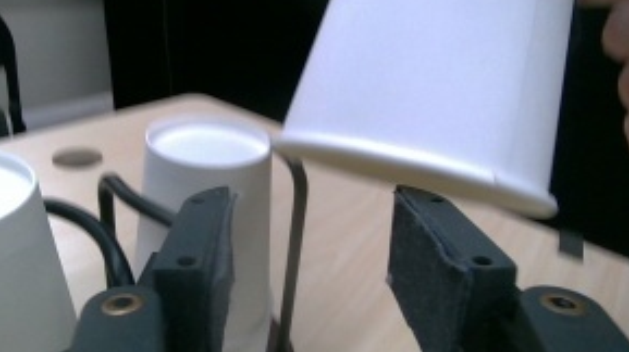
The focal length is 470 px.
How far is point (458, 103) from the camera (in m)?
0.11
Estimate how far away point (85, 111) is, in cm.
176.7
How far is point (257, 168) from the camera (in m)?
0.20
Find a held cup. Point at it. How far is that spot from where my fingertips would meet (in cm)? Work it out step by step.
Where the fingertips would meet: pixel (306, 227), depth ≈ 11.4 cm
Held cup: pixel (447, 55), depth ≈ 11.6 cm
Ahead = object depth - fingertip depth = 11.6 - 11.4 = 0.2 cm
Right of the fingertips ≈ 3.5 cm
Down from the fingertips ≈ -4.2 cm
Total distance = √(ahead² + right² + down²) = √(0.2² + 3.5² + (-4.2)²) = 5.5 cm
